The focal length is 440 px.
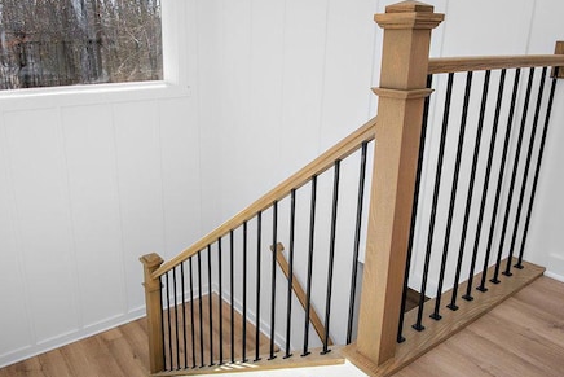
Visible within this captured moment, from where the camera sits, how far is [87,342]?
3.85 meters

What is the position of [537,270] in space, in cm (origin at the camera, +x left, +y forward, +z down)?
(-119, 228, 38)

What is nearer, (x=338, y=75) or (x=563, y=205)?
(x=563, y=205)

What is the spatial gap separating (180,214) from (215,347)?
1.25 metres

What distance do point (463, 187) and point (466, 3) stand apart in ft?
3.14

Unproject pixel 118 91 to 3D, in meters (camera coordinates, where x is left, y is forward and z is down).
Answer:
(1.36, 3.53, -0.80)

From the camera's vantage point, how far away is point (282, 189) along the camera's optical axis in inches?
65.3

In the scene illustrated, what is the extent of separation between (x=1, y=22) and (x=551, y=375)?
3754 mm

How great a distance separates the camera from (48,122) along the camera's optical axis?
3.25 meters

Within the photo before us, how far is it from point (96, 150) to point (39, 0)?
1231 mm

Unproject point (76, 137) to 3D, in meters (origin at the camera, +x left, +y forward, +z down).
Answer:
(1.66, 3.41, -0.41)

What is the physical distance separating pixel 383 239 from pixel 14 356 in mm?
3527

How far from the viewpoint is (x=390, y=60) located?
1.27 metres

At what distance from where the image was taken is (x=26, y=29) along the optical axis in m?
3.16

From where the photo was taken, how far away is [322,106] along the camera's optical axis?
3192 millimetres

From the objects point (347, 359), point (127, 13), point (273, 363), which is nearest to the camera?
point (347, 359)

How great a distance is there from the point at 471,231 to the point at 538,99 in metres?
0.83

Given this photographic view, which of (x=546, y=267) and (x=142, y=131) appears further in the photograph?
(x=142, y=131)

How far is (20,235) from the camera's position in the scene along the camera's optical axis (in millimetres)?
3337

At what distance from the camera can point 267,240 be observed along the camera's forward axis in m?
4.04

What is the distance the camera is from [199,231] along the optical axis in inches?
174

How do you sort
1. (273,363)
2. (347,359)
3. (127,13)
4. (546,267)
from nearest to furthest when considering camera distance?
(347,359) < (273,363) < (546,267) < (127,13)
